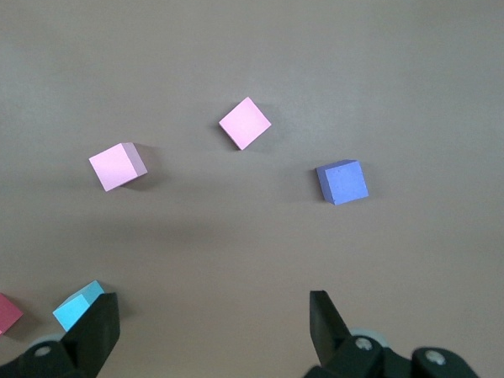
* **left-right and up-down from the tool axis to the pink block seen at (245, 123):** 2.8 cm right, 10.3 cm up.
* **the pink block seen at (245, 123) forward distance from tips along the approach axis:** 36.7 cm.
